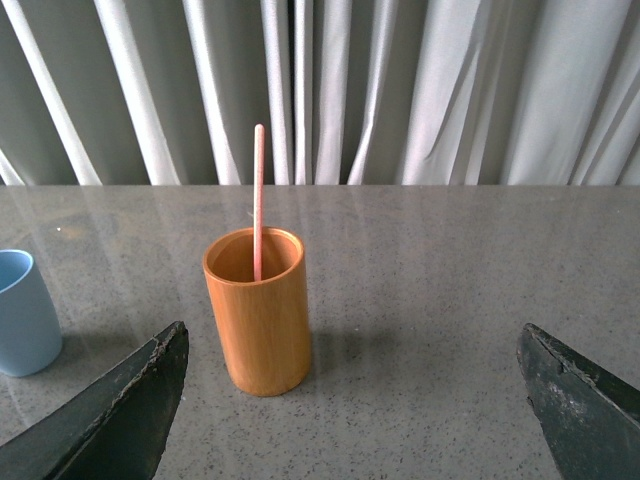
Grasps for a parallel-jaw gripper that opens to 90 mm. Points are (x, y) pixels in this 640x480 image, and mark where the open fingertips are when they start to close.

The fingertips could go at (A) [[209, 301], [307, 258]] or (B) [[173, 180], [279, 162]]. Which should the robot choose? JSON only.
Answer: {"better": "A", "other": "off_balance"}

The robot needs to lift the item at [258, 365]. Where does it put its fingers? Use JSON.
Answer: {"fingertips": [[203, 275], [311, 267]]}

